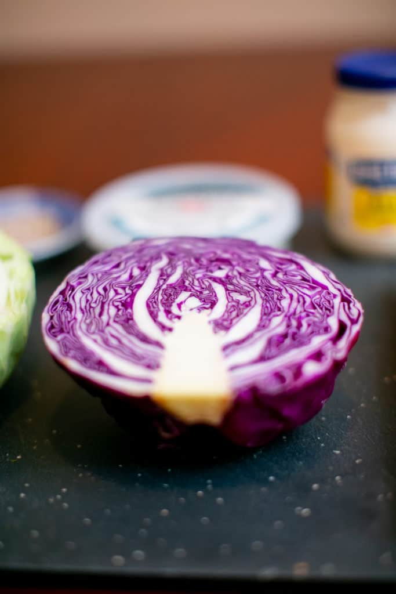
longest dimension the red cabbage located at (203,334)
In mm, please. No need to be exact.
Answer:
140 mm.
